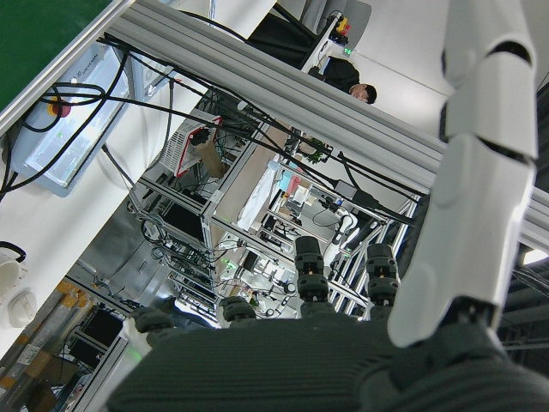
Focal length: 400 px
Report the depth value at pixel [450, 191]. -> 0.094 m
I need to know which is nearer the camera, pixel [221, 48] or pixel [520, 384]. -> Pixel [520, 384]
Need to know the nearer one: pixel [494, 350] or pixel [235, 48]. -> Pixel [494, 350]
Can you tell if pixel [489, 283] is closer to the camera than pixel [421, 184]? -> Yep
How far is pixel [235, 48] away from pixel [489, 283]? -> 0.484 m
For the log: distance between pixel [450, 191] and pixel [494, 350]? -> 0.036 m
